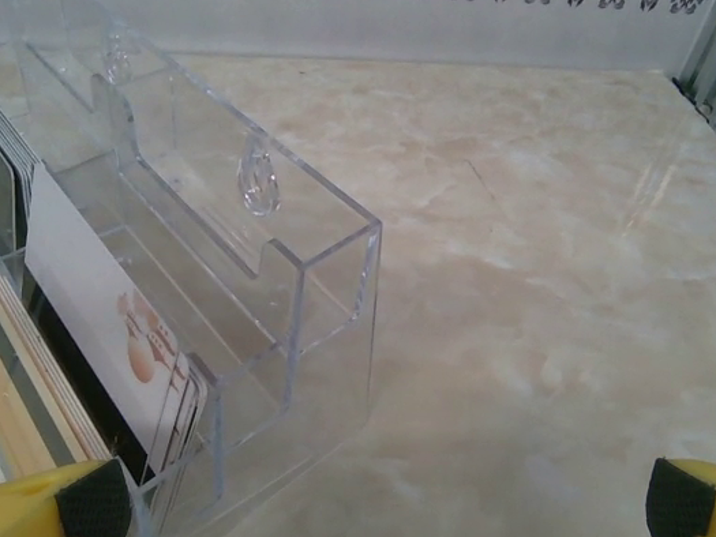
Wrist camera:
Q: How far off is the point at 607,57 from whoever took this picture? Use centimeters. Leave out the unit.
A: 43.2
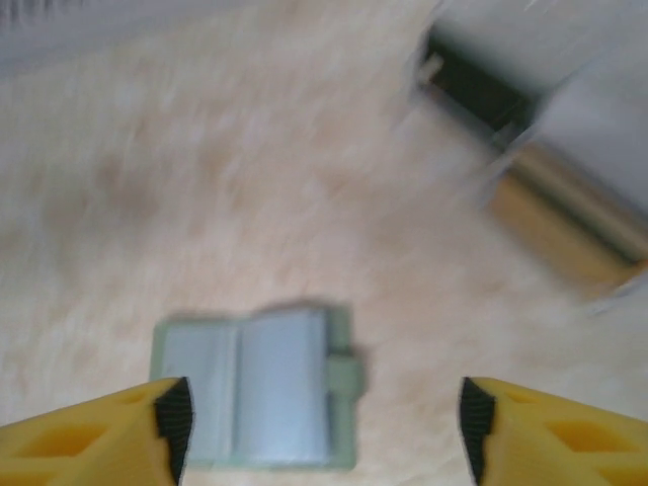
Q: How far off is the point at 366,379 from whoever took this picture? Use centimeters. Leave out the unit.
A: 26.5
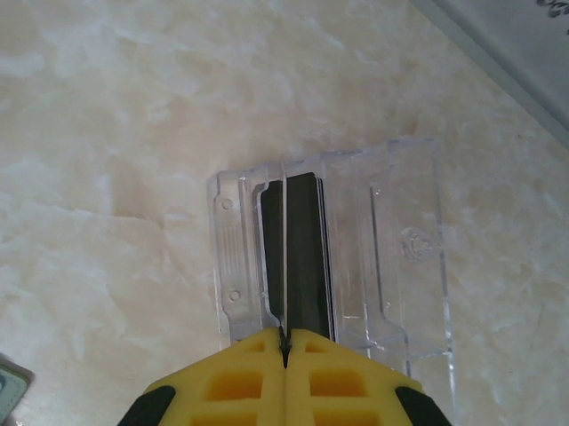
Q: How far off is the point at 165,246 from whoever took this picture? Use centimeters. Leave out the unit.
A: 22.6
